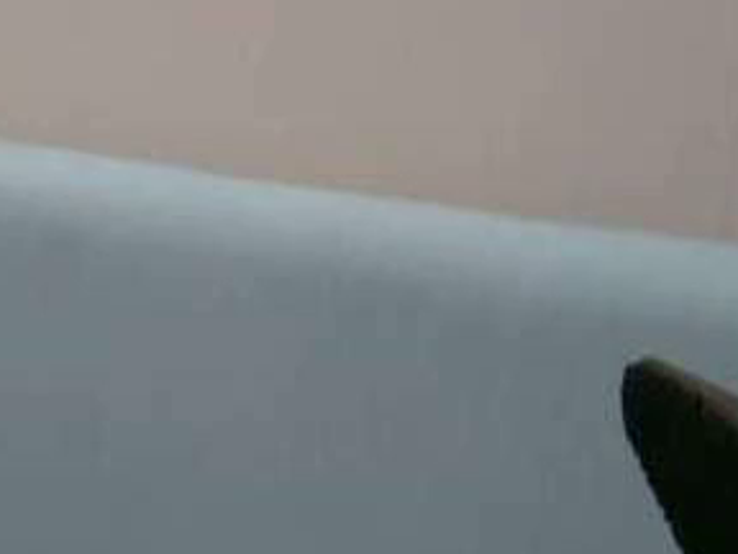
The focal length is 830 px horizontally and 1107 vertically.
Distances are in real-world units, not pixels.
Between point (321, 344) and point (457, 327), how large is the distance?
0.104m

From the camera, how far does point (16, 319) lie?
0.700 m

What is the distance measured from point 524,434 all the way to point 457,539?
79 mm

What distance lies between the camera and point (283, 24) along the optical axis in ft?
2.522

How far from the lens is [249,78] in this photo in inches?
30.67

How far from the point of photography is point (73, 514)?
70.9cm

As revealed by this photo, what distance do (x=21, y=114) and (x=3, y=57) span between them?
46mm

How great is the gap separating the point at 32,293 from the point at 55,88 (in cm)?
19.0

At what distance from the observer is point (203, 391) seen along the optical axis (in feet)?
2.218

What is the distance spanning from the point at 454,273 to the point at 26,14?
47.6 centimetres

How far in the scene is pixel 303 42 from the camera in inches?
30.25

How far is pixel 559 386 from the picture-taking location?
0.629 meters

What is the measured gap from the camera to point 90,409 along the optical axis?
696 millimetres

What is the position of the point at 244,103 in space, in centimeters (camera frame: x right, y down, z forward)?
(-11.8, -12.0, 78.2)

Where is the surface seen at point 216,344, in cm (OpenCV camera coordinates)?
(-12.6, 4.1, 67.1)

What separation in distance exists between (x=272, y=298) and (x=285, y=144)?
0.526ft

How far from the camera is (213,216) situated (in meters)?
0.671

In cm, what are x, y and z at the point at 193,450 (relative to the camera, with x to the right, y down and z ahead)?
(-14.9, 10.9, 68.3)
